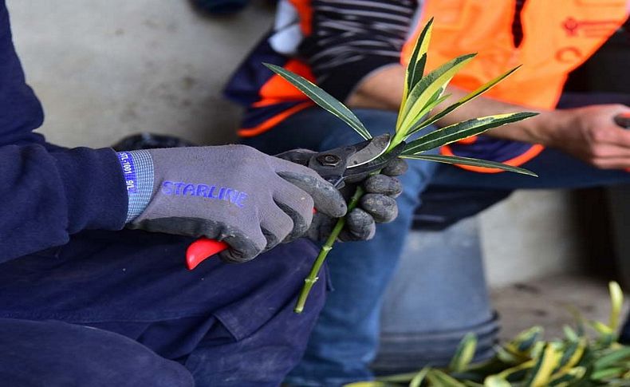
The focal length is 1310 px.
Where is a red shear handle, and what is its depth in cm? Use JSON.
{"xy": [205, 250], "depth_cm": 113.1}
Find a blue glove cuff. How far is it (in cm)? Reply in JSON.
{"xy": [137, 180], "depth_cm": 113.2}
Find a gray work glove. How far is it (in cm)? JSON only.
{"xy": [234, 198], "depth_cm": 112.6}
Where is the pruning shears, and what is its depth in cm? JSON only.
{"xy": [324, 167], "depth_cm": 118.7}
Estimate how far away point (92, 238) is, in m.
1.338
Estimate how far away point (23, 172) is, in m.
1.101
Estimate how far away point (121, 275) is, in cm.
129.1
